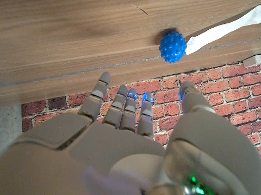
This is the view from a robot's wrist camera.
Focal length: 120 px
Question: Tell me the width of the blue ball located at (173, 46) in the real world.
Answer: 0.056 meters.

